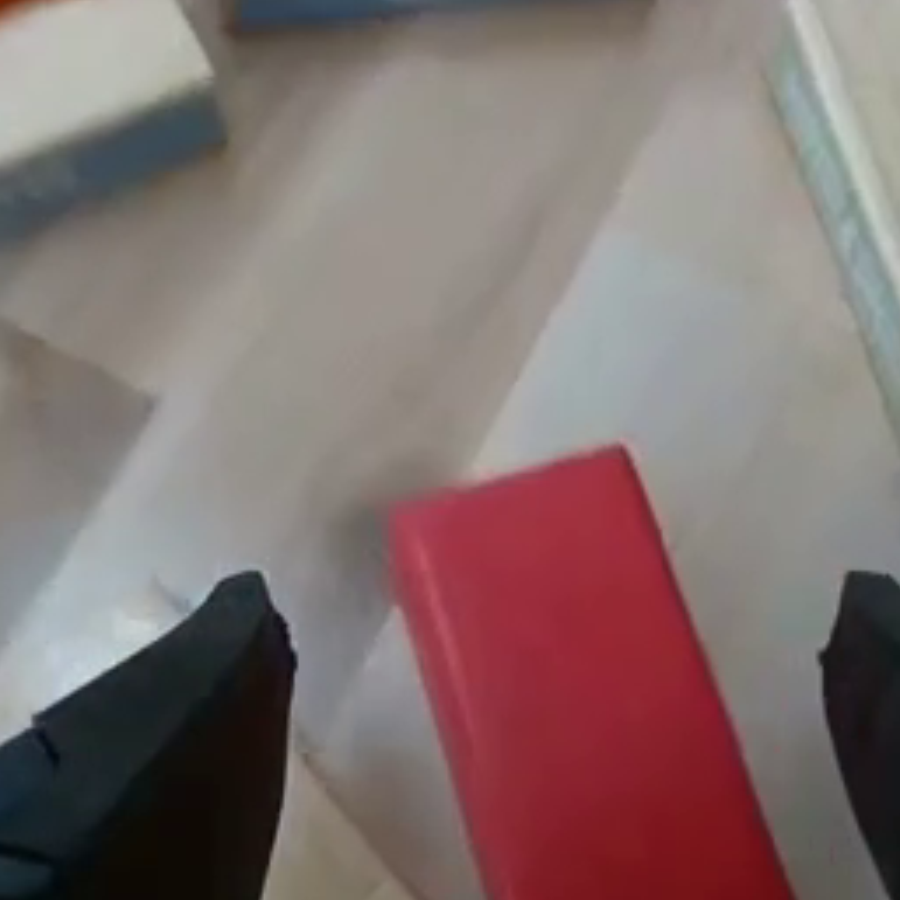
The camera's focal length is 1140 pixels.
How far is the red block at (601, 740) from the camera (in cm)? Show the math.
Actual span ≈ 3.0 cm
Opposite edges: (455, 793), (722, 697)
Apparent span = √((722 − 455)² + (793 − 697)²) = 284 px
Distance from the camera = focal length × actual span ÷ apparent span = 1140 × 3.0 ÷ 284 = 12.0 cm
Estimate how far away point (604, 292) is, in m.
0.173
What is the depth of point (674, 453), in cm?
16.4
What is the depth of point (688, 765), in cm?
11.9
